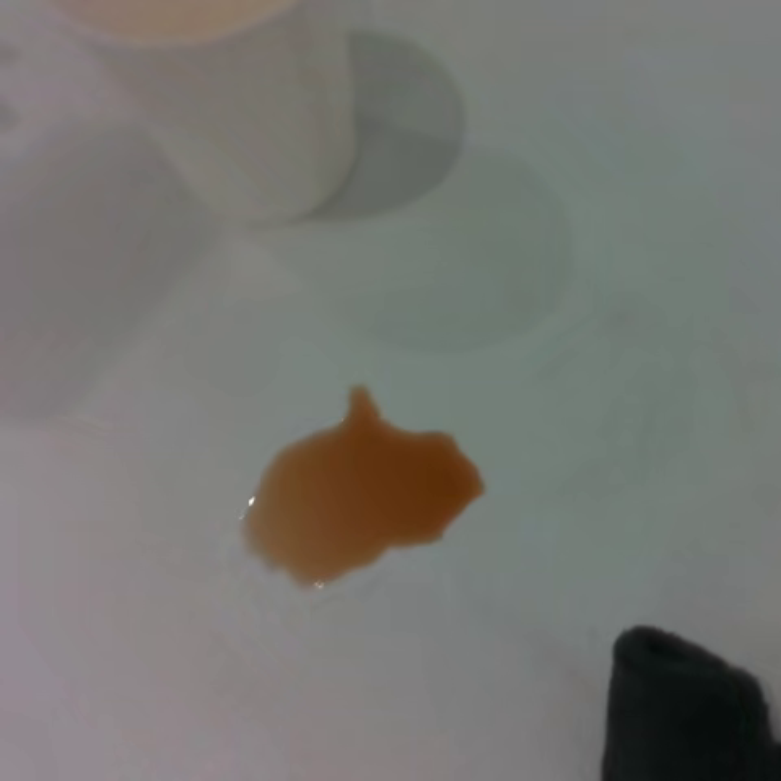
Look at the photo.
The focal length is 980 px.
To move the cup at <248, 106> away from the middle of the image, do I slide it left or right?
A) left
B) right
A
Turn the image a quarter turn counterclockwise. Which of the cup at <248, 106> or the stain at <363, 488> would then be further left?
A) the cup
B) the stain
A
In a vertically flipped version of this photo, is the cup at <248, 106> on the right or left?
A) left
B) right
A
